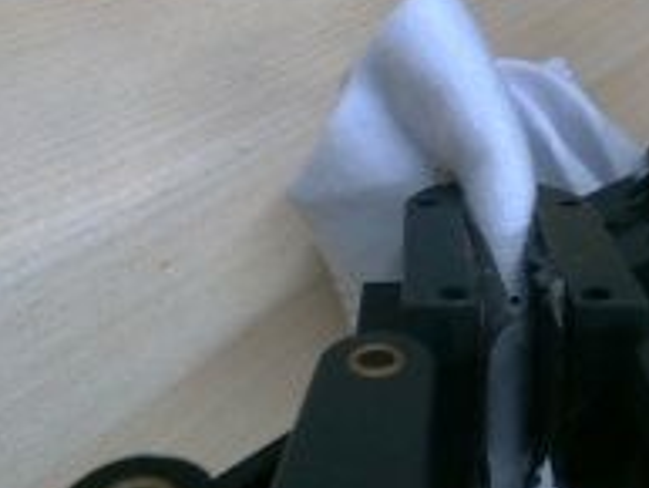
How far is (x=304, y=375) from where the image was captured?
14.6 cm

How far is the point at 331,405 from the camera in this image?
2.45 inches

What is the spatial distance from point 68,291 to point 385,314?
7.5 cm

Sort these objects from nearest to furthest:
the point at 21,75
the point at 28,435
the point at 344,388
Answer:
the point at 344,388 → the point at 28,435 → the point at 21,75

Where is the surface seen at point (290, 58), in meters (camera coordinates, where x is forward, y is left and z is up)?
(0.171, 0.007, 0.043)

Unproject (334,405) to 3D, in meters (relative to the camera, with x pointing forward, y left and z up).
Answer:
(0.062, -0.001, -0.013)

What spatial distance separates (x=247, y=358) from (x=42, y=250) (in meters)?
0.04

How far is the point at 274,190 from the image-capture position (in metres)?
0.16

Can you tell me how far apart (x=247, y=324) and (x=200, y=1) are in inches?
2.95

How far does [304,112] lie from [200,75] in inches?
0.94

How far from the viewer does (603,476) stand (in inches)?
2.76

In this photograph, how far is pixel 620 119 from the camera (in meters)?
0.21

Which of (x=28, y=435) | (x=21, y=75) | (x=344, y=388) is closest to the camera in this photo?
(x=344, y=388)

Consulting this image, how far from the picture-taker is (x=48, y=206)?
14.0 cm

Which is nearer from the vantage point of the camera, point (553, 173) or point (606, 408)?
point (606, 408)

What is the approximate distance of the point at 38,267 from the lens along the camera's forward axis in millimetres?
136

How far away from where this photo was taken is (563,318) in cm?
7.3

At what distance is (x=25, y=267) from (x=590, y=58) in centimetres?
16.5

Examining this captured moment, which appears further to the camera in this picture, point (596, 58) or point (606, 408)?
point (596, 58)

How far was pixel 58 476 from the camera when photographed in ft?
0.41

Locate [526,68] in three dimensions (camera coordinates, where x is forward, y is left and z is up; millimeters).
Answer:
(146, -42, 37)

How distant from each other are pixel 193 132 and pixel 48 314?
4.6cm

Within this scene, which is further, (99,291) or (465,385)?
(99,291)
